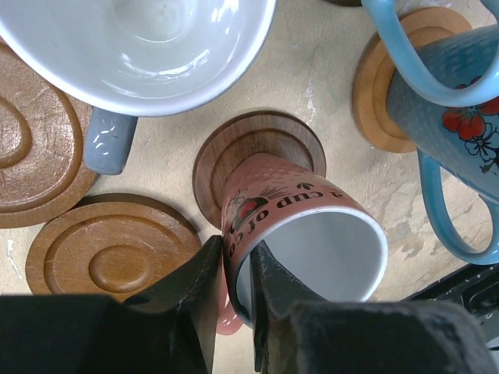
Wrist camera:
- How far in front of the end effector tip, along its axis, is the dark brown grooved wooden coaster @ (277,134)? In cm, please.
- about 7.0 cm
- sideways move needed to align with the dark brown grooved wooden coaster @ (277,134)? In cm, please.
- right 2.4 cm
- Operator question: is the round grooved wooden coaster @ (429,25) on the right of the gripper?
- yep
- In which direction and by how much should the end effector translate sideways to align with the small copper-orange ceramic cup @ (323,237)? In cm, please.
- right 4.6 cm
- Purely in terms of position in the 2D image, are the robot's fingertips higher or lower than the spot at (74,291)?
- higher
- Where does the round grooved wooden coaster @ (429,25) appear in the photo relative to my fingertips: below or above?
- above
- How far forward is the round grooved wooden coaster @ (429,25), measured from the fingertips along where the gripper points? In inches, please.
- about 4.4 in
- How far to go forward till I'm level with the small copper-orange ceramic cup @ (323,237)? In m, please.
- about 0.010 m
